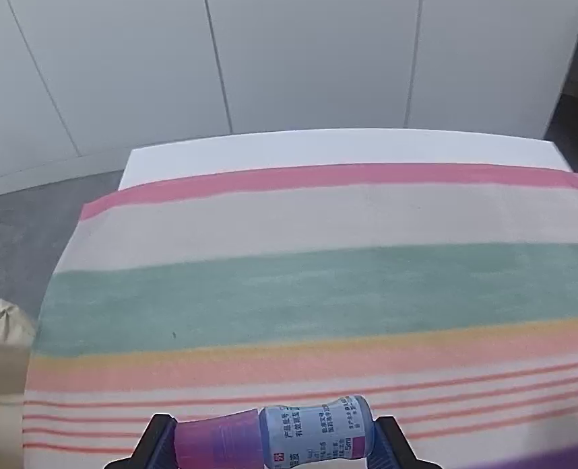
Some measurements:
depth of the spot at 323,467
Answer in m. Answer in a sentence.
The spot at 323,467 sits 0.241 metres from the camera.
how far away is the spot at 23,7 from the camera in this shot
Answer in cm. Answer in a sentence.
From the viewpoint of this photo, the spot at 23,7 is 74.8 centimetres away.
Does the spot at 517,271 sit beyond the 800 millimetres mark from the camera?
no
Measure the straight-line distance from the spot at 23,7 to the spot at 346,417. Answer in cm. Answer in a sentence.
The spot at 23,7 and the spot at 346,417 are 111.1 centimetres apart.
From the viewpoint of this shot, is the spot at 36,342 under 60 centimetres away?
yes
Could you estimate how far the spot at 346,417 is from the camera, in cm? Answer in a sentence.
The depth of the spot at 346,417 is 10.1 centimetres.
